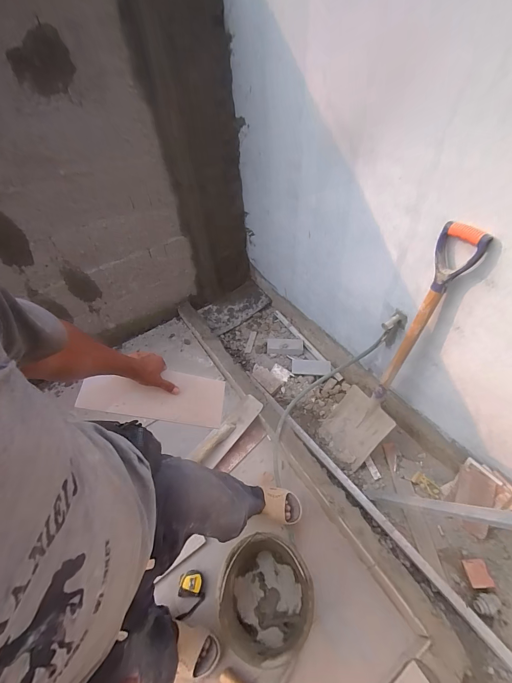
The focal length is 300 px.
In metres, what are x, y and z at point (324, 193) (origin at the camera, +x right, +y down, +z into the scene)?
(0.279, -0.600, 1.204)

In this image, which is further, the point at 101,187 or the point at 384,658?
the point at 101,187

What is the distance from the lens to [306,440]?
130.4 centimetres

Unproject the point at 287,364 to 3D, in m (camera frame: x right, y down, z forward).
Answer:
(0.167, 0.124, 1.581)

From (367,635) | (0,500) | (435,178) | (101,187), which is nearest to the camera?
(0,500)

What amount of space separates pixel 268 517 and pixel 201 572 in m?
0.287

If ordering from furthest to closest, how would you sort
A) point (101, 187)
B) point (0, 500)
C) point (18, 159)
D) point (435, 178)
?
point (101, 187) > point (18, 159) > point (435, 178) > point (0, 500)

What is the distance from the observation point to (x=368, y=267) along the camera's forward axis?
4.076 ft

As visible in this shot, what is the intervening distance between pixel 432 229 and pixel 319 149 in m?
0.526

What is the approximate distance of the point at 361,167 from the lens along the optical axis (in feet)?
3.369

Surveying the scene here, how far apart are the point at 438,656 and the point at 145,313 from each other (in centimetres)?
173.9

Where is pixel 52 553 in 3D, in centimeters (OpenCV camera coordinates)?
(-15.2, 15.8, 22.1)

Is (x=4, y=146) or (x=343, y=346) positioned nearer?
(x=4, y=146)

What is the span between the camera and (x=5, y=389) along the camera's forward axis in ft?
0.648

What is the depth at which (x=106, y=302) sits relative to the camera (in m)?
1.501

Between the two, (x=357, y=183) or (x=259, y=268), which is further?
(x=259, y=268)

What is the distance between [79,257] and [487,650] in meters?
1.970

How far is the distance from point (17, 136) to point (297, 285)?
124.4 centimetres

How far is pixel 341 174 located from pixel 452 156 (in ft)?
1.471

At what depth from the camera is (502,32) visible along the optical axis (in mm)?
535

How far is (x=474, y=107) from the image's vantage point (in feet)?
2.097

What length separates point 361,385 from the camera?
134.4 centimetres

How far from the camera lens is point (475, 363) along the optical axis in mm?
897
